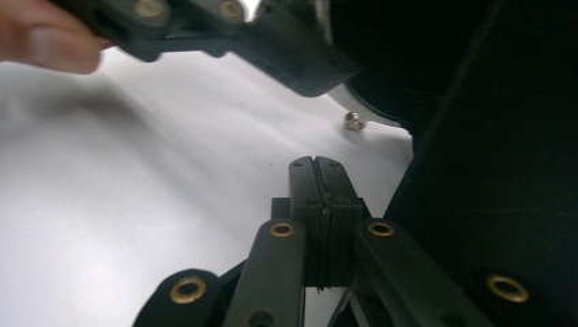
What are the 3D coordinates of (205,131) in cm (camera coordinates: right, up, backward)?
(-4.6, 1.7, -16.3)

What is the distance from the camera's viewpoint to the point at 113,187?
141 millimetres

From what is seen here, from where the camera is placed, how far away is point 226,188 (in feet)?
0.47

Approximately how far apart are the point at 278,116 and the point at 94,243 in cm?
10.8

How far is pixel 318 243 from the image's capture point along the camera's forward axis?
7.0 cm

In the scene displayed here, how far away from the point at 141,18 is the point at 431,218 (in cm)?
9.5

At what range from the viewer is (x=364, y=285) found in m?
0.07

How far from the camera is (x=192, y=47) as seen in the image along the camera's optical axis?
0.10m

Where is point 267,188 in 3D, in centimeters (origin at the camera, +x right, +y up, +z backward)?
(-1.0, -1.2, -14.2)

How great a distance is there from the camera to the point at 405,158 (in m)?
0.15

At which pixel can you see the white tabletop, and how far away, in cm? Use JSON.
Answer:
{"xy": [138, 205], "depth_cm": 13.6}

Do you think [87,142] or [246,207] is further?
[87,142]

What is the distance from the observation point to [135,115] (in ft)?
0.56

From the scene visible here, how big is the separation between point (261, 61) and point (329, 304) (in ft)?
0.29

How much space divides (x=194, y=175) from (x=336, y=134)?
3.06 inches

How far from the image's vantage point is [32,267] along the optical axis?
0.12 meters

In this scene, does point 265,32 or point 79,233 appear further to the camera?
point 79,233
